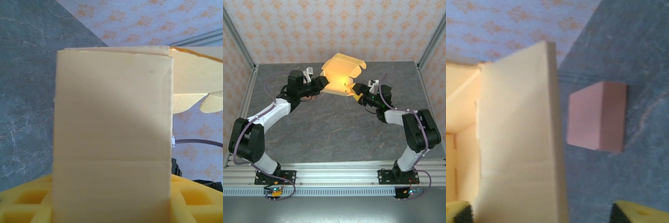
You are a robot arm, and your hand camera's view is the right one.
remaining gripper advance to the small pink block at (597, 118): 243 millimeters.
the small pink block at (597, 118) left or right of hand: Right.
